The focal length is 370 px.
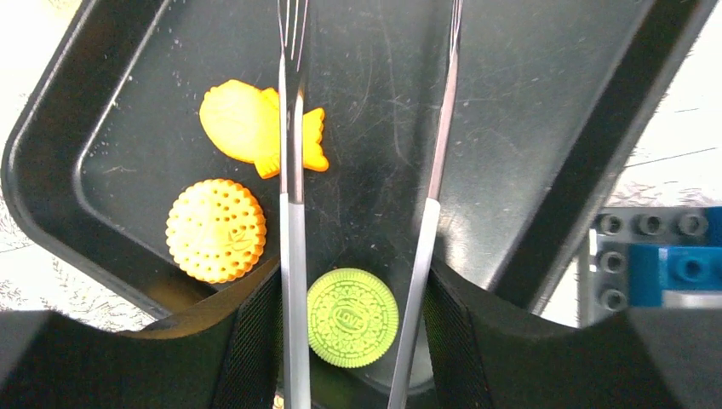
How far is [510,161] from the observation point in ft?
0.557

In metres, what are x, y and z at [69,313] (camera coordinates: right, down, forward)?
(-0.151, 0.054, 0.186)

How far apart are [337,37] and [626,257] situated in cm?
16.4

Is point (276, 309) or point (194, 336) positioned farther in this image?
point (276, 309)

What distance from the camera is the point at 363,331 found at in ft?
0.539

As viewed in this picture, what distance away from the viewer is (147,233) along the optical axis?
183 mm

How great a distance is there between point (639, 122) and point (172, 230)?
0.205 meters

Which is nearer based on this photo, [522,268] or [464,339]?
[464,339]

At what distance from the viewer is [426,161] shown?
17.3 centimetres

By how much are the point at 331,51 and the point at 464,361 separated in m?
0.153

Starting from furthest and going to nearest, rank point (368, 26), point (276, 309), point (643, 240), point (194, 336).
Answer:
1. point (368, 26)
2. point (643, 240)
3. point (276, 309)
4. point (194, 336)

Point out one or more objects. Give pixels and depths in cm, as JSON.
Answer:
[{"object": "round orange cookie", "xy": [214, 231], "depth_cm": 16.8}, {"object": "black tray", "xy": [588, 128], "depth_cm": 16.3}, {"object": "green cookie", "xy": [353, 318], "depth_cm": 16.5}, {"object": "orange fish", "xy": [248, 123], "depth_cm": 16.2}]

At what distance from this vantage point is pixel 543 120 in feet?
0.555

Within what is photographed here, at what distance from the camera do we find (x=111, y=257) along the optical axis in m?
0.167

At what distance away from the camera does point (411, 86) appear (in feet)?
0.575

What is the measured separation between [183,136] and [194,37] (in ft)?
0.168

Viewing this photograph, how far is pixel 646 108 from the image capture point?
0.467ft

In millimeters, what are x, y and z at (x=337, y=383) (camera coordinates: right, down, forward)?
(-11, 79, 163)
